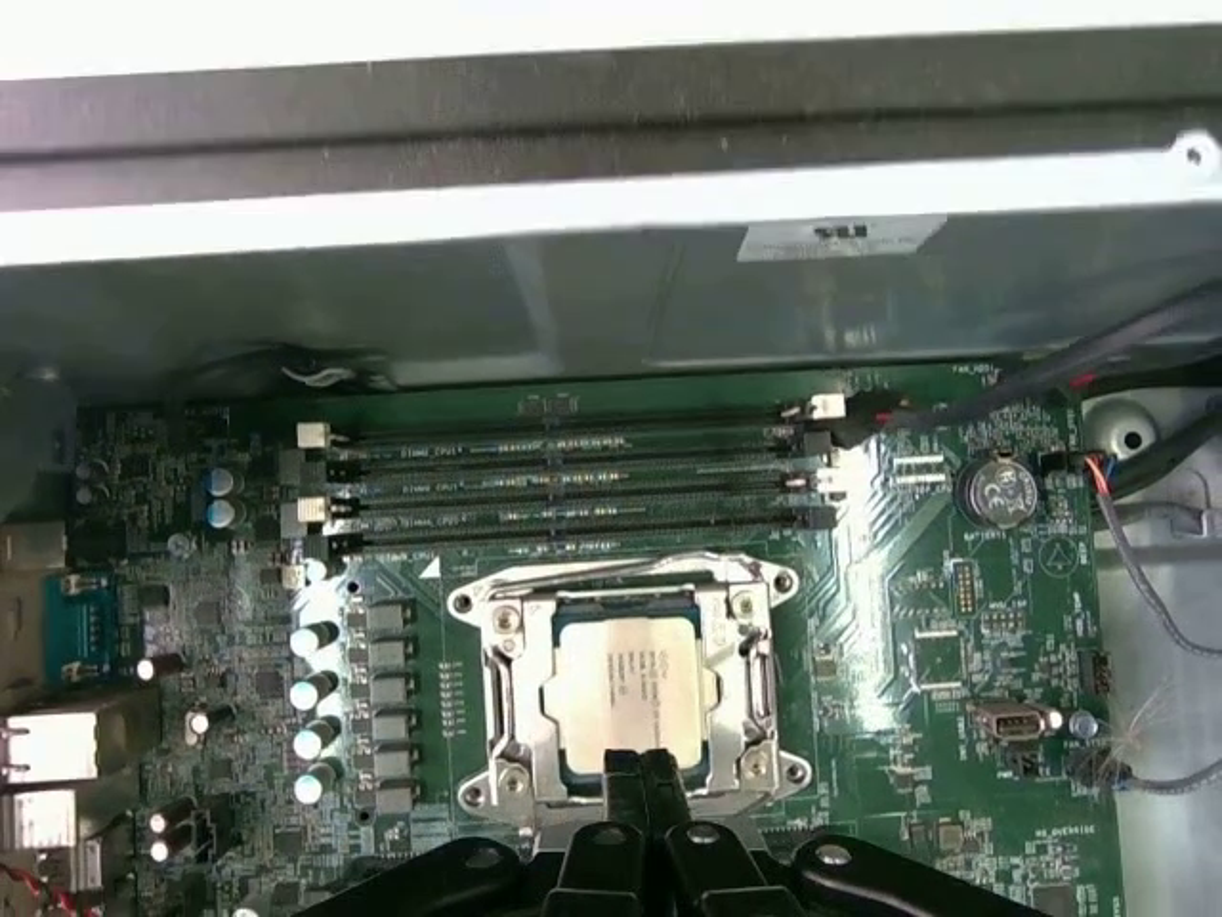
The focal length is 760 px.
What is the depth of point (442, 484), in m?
0.222
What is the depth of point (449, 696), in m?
0.219
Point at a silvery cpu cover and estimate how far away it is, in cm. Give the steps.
Location: (755, 673)
Edge pixels: (485, 702), (774, 678)
Size in pixels = √((774 - 485)² + (702 - 678)²) = 290 px
Actual size ≈ 8.3 cm
Distance from the camera = focal length × actual size / size in pixels = 760 × 8.3 / 290 = 21.8 cm
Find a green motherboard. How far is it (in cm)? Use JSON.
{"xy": [917, 652], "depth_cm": 22.3}
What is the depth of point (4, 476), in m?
0.166
